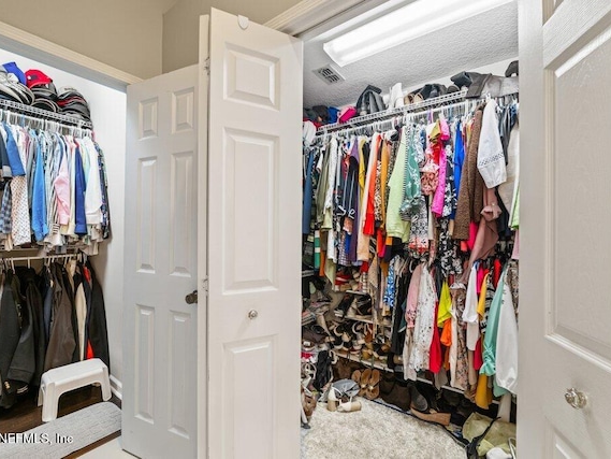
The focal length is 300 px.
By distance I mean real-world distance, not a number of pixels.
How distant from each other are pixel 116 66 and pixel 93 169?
0.96 metres

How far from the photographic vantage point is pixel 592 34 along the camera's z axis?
58 cm

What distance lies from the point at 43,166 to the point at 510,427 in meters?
3.28

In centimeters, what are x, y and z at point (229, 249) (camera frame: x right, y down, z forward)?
(-29, 8, 116)

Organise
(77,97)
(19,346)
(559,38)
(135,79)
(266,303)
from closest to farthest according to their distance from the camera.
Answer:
1. (559,38)
2. (266,303)
3. (135,79)
4. (19,346)
5. (77,97)

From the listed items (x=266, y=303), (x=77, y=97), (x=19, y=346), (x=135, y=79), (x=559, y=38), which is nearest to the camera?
(x=559, y=38)

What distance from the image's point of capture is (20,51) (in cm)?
129

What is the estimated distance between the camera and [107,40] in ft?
5.07

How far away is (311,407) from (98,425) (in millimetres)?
1330

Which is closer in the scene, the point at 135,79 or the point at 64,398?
the point at 135,79

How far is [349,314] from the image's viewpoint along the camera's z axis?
2.40 meters

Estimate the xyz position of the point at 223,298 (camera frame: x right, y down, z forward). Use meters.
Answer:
(-0.31, 0.26, 1.13)

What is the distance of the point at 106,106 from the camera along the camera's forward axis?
236 centimetres

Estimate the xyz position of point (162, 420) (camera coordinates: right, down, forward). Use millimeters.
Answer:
(-726, 968, 1518)

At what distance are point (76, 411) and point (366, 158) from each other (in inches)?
102

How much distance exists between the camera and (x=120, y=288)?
2.28 m

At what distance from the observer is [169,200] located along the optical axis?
1.53 m

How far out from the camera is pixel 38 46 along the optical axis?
1.28 meters

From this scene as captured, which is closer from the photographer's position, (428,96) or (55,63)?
(55,63)

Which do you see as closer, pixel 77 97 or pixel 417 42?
pixel 417 42

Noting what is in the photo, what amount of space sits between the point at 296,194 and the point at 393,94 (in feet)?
4.55

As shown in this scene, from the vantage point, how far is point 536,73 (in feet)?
2.48

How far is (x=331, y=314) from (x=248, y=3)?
86.7 inches
